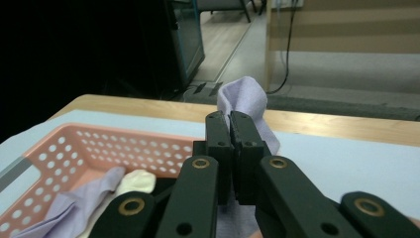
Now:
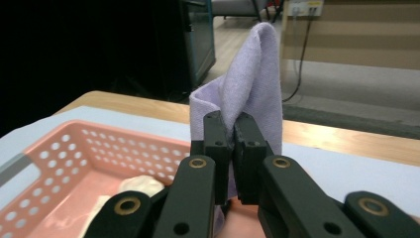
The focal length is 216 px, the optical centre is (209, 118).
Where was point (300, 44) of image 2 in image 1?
[285, 35]
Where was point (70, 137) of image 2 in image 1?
[66, 139]
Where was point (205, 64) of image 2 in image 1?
[194, 61]
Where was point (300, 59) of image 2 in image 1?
[286, 50]
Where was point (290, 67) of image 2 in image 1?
[277, 59]
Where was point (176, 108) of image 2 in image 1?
[166, 106]
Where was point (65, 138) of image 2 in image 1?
[61, 140]
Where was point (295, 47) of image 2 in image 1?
[281, 38]
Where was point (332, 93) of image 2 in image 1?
[320, 81]
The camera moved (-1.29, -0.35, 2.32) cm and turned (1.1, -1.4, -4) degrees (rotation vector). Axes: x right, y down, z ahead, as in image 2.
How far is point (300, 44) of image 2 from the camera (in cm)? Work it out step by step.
In image 1: (285, 35)
Lens distortion: small
Corrected for the turn = (285, 35) rotated by (-1.1, 1.4, 4) degrees = (296, 45)
Parallax in x = 296 − 300 = -4 px, too small to triangulate
Depth ≈ 125.4 cm
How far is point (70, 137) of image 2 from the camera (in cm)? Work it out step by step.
In image 1: (66, 139)
Lens distortion: small
Corrected for the turn = (66, 139) rotated by (-1.1, 1.4, 4) degrees = (72, 133)
Parallax in y = 133 − 137 = -4 px, too small to triangulate
Depth ≈ 27.5 cm
